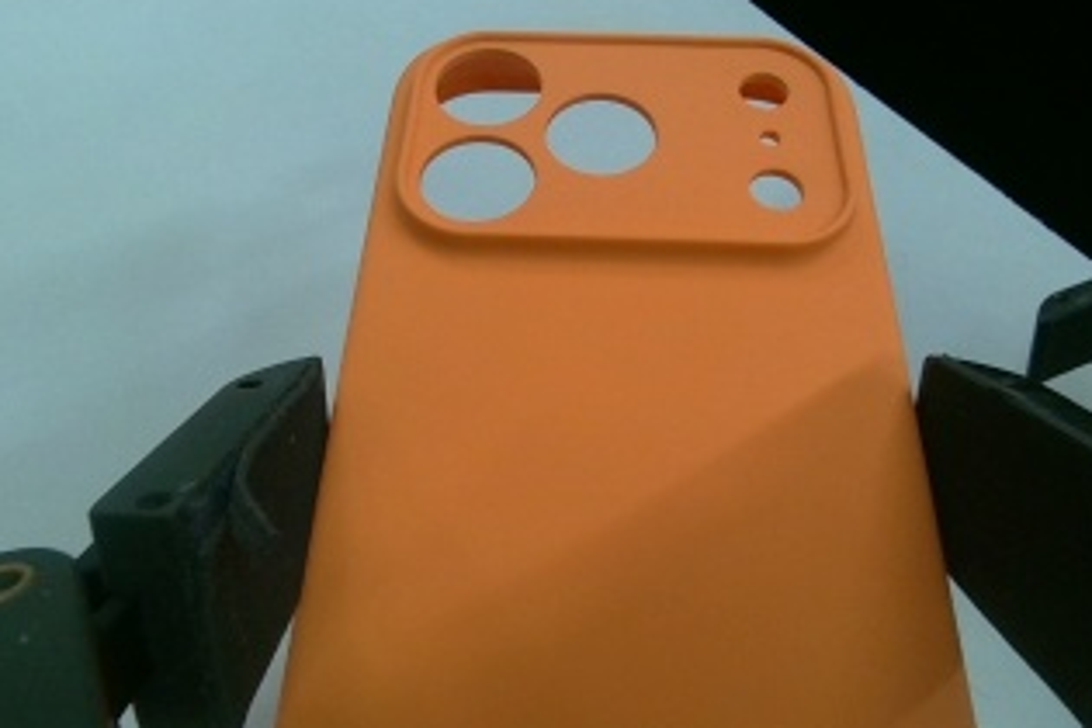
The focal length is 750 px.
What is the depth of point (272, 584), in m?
0.073
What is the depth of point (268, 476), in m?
0.073
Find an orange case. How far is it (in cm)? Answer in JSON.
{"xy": [625, 618], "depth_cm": 7.5}
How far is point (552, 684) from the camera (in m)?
0.072
